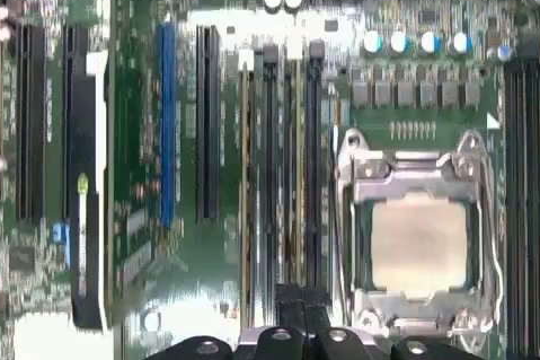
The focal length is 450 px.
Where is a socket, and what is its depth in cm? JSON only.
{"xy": [421, 239], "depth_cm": 20.1}
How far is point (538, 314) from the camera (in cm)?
20.5
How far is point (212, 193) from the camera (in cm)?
20.4
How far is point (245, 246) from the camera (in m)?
0.20
